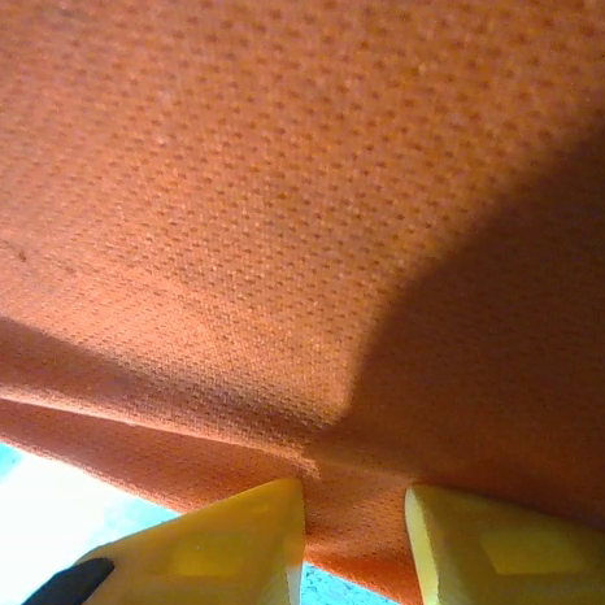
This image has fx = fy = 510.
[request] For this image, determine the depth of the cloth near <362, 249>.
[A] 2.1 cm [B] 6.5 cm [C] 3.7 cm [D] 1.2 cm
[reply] B
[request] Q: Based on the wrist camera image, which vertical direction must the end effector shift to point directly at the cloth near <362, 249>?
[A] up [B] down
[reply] A
